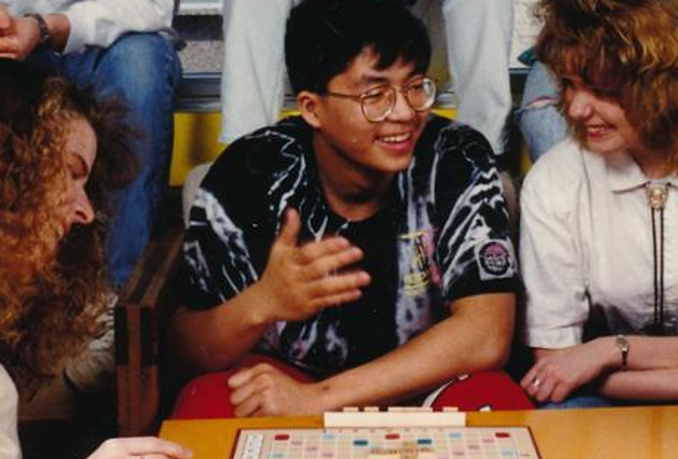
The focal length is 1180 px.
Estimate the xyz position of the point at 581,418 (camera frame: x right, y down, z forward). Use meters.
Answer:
(0.32, 0.25, 1.57)

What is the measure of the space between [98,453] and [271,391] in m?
0.60

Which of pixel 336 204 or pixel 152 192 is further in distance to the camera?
pixel 152 192

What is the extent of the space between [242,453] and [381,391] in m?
0.56

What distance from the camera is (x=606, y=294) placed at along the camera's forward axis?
2.20 meters

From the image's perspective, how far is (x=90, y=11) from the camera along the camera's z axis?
2691 millimetres

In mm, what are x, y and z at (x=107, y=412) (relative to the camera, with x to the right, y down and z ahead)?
(-456, 358, 2347)

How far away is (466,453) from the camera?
1433mm

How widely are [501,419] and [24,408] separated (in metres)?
1.11

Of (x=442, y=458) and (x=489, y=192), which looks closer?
(x=442, y=458)

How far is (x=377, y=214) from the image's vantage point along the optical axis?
7.12 feet

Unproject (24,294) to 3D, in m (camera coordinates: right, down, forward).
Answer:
(-0.42, 0.09, 1.58)

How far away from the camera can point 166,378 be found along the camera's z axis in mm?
2144

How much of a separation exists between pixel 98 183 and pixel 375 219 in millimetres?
616

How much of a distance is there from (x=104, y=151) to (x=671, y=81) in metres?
1.01

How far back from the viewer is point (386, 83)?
6.91ft

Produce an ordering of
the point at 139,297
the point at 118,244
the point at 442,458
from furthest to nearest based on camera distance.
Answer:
1. the point at 118,244
2. the point at 139,297
3. the point at 442,458

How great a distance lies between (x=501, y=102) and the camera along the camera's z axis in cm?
284

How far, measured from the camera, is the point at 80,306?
5.81ft

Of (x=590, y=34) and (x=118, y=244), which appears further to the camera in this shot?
(x=118, y=244)

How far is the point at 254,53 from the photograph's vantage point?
2755 millimetres

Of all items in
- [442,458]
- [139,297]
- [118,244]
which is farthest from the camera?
[118,244]

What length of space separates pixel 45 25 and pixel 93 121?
3.67ft
